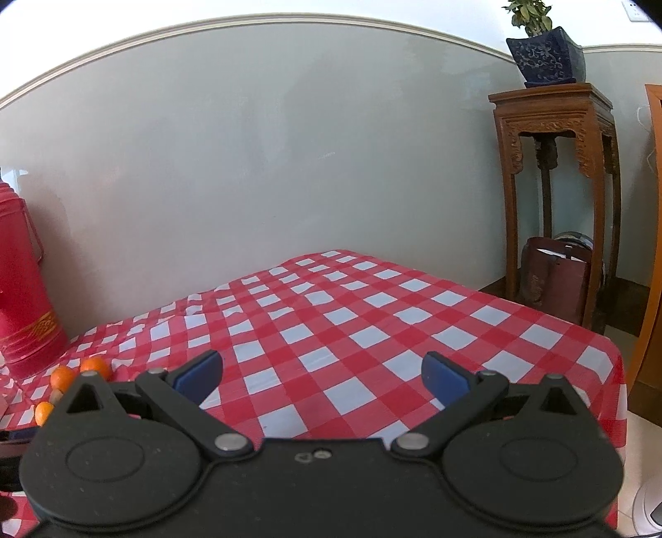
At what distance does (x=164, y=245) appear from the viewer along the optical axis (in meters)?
0.518

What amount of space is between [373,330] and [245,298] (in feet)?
0.785

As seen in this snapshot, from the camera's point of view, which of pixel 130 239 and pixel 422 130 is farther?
pixel 422 130

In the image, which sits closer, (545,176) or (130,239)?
(130,239)

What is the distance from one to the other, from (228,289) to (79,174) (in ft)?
1.238

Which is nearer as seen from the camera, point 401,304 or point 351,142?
point 401,304

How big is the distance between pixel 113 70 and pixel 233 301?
1.713 feet

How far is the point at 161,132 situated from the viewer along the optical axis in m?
0.467

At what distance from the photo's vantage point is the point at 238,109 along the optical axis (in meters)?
0.515

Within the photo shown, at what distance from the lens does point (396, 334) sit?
11.50 inches

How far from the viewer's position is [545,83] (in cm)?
51.6

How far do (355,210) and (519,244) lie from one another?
25.46 inches

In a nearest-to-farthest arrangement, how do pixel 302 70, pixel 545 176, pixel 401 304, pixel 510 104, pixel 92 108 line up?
pixel 401 304, pixel 92 108, pixel 302 70, pixel 510 104, pixel 545 176

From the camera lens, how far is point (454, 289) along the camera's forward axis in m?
0.354

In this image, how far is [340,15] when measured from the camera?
53.3 centimetres

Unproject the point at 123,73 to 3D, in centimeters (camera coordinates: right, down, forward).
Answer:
(-38.6, -40.3, 39.8)

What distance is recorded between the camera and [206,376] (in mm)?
112

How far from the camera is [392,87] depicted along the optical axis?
2.061 feet

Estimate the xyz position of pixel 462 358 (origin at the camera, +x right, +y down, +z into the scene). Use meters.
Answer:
(0.114, 0.064, 0.229)

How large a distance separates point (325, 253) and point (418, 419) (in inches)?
18.63

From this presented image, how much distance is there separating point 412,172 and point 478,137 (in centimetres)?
30.4

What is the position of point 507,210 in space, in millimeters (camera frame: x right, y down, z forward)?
(511, -194, 727)

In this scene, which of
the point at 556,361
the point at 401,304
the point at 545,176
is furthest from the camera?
the point at 545,176
